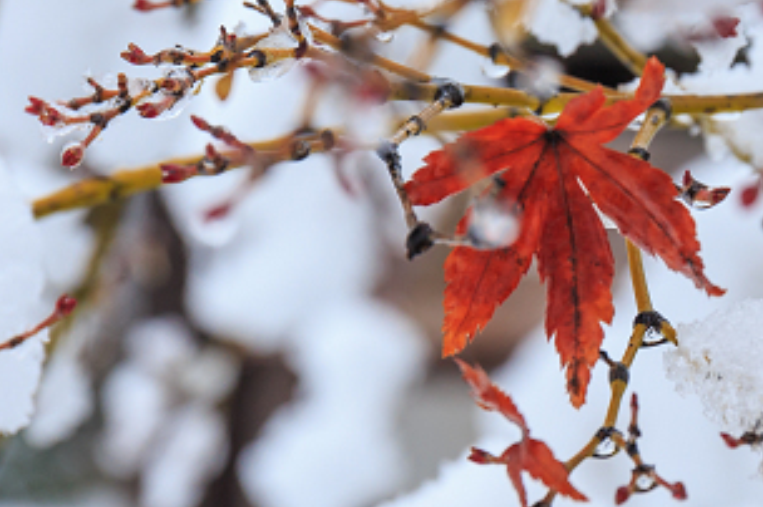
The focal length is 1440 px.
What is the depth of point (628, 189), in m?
0.246
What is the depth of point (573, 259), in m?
0.250
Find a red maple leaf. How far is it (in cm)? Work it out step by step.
Location: (560, 219)
Edges: (455, 352), (663, 71)
Span in pixels = sqrt((663 - 455)**2 + (352 - 71)**2) = 350 px
Real span ~ 6.0 cm
Distance = focal length * real span / span in pixels = 1440 * 6.0 / 350 = 24.7 cm
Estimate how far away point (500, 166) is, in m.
0.245
